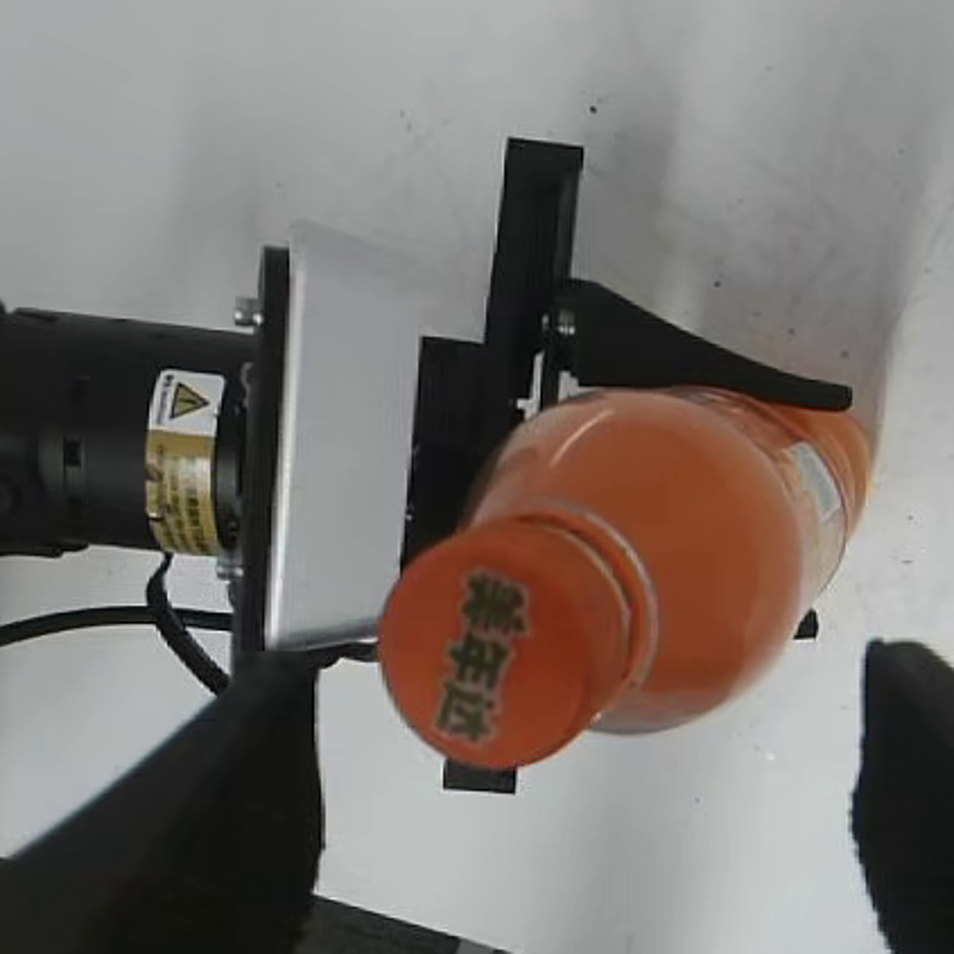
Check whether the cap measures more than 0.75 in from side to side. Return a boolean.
true
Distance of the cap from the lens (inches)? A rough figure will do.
roughly 5 in
